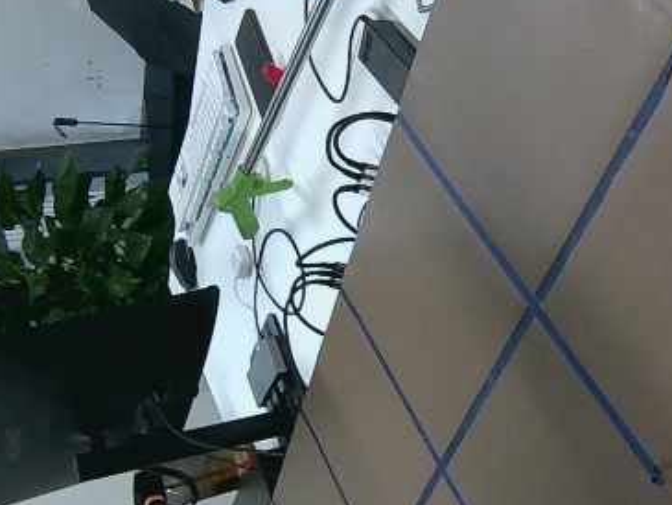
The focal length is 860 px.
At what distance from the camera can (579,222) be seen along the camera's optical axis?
0.59 metres

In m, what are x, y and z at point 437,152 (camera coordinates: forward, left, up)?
(0.738, -0.087, 0.087)

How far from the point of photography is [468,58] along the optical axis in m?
0.68

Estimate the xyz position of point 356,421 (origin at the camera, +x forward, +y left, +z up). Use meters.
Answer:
(0.974, -0.023, -0.193)

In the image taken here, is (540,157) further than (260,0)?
No

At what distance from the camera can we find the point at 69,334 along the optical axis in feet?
3.50

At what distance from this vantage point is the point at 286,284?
128.0 cm

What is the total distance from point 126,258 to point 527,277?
2573 mm

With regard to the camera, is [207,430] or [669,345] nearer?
[669,345]

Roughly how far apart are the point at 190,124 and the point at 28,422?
0.57 meters

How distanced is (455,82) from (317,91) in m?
0.42

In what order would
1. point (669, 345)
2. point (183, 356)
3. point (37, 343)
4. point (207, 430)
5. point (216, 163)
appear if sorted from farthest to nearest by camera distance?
point (216, 163)
point (207, 430)
point (183, 356)
point (37, 343)
point (669, 345)

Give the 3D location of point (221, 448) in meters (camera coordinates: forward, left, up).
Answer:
(1.296, 0.172, -0.296)

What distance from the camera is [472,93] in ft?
2.23

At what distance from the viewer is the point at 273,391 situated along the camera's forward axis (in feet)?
4.42

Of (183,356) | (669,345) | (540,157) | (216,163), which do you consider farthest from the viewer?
(216,163)

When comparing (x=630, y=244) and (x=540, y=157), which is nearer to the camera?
(x=630, y=244)

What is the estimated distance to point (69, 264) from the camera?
3.05 m

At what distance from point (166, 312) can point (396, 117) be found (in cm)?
46.8

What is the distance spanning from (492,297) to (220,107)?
2.479 ft

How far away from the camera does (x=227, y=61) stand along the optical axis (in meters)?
1.32

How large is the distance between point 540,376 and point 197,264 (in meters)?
1.10

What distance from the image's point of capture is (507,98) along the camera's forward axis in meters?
0.65
